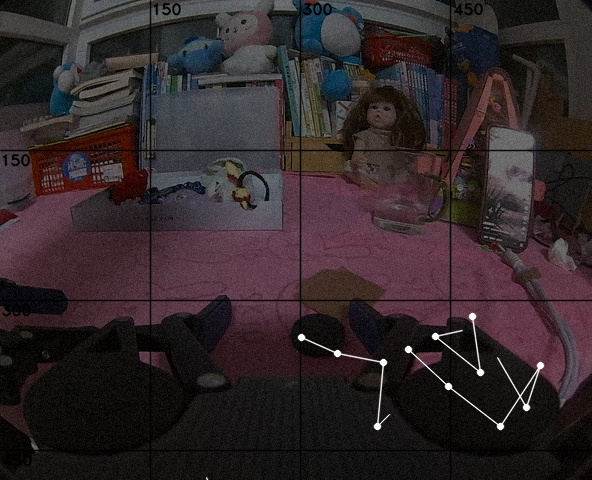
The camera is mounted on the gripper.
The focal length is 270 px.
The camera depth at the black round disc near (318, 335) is 6.3 inches.
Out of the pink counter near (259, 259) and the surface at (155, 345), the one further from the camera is the pink counter near (259, 259).
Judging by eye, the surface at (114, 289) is 7.7 inches from the camera.
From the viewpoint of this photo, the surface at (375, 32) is 23.5 inches away.
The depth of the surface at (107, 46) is 25.4 inches.
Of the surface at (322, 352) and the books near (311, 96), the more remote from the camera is the books near (311, 96).
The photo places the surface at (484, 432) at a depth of 1.3 inches.
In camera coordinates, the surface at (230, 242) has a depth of 11.4 inches.
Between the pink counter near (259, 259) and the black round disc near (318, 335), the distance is 4.5 inches.
